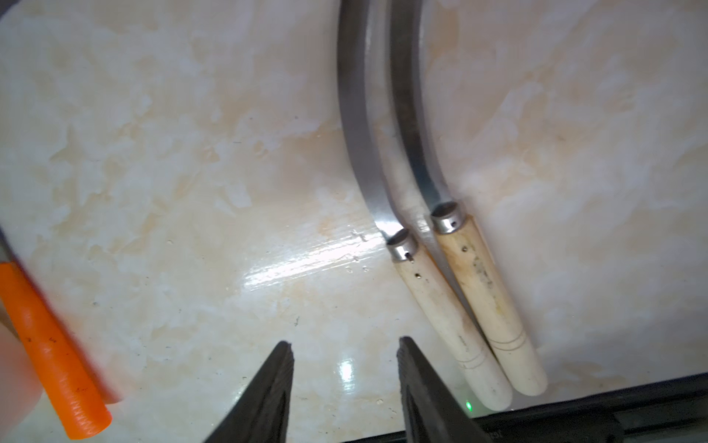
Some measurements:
When the gripper slides sideways to push the orange-handled sickle at (72, 391), which side of the gripper leads, left or right, from the camera's view?
Left
If the camera swivels sideways, in which direction, left or right, is the orange-handled sickle at (72, 391) lost before it is ever centred?
Right
Moving at the same steady speed straight from the camera, which could the gripper reach last, the orange-handled sickle at (72, 391) or the grey-bladed small sickle at (355, 20)?
The orange-handled sickle
